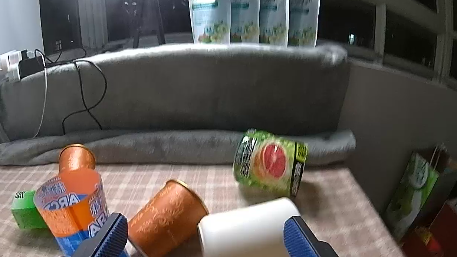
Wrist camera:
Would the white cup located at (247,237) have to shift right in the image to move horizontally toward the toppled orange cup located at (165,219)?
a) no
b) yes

a

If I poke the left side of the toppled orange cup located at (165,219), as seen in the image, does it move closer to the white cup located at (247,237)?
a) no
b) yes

b

